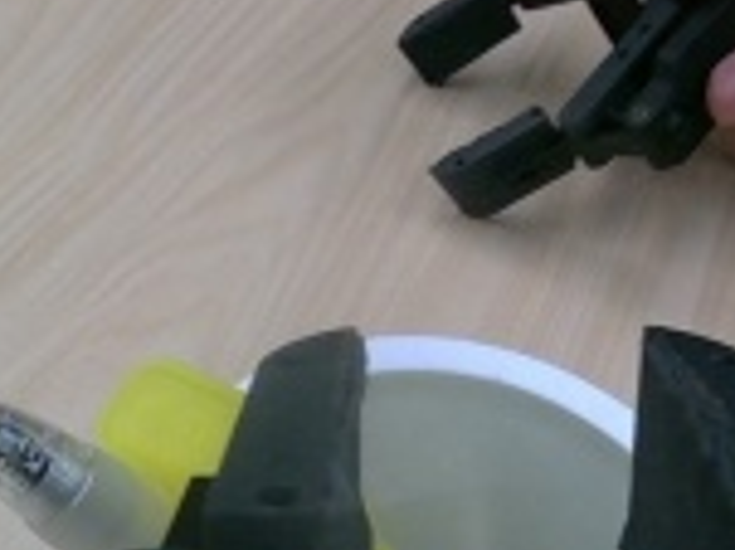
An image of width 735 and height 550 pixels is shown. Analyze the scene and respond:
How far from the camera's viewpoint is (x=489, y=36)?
38.2 centimetres

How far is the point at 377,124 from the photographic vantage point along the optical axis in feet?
1.22

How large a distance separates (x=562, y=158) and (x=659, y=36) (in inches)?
1.74

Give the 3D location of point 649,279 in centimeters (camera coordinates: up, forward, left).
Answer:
(-0.2, 33.6, -9.0)

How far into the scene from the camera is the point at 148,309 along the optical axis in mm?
294

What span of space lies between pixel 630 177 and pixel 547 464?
0.22 meters

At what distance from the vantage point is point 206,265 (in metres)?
0.31

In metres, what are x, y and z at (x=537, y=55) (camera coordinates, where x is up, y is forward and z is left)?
(0.085, 0.420, -0.067)

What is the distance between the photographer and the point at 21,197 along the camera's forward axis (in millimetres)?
318

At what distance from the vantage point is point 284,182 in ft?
1.12

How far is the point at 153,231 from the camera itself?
317 millimetres

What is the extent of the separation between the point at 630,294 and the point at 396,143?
96mm

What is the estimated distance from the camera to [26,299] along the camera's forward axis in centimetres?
29.0

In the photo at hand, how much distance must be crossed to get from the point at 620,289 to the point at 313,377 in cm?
25.1

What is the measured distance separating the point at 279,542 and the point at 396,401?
98 mm

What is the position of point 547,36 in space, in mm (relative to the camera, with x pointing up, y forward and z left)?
(96, 433, -73)

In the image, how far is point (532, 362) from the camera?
0.17 meters

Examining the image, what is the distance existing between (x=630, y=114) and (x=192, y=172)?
5.34 inches
